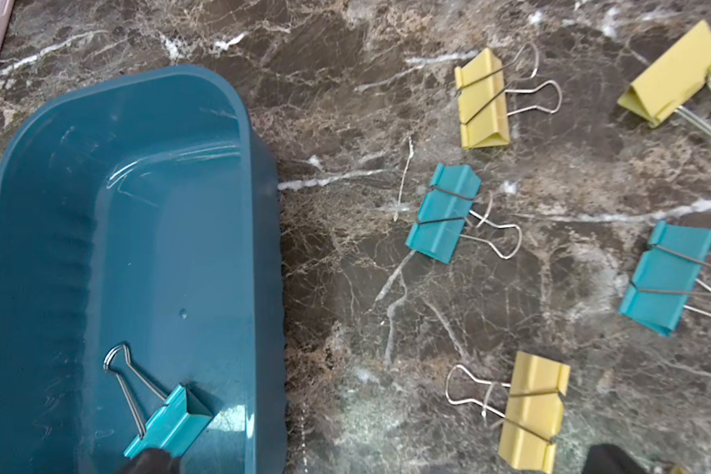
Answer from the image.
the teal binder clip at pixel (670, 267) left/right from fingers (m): right: 0.148
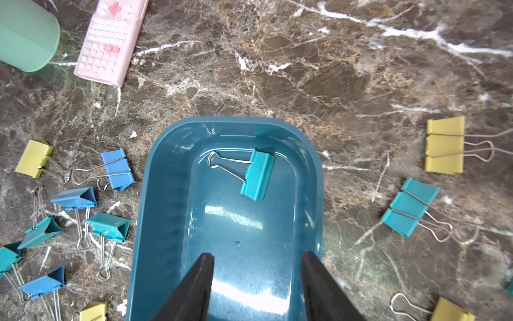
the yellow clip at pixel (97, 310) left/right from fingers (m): left: 0.203
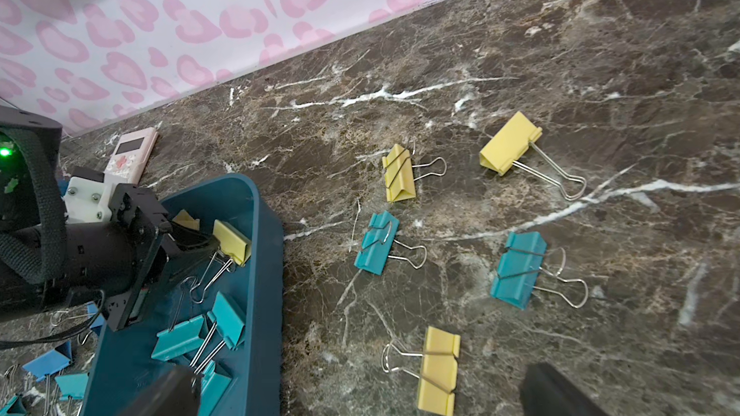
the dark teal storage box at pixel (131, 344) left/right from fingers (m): left: 0.215
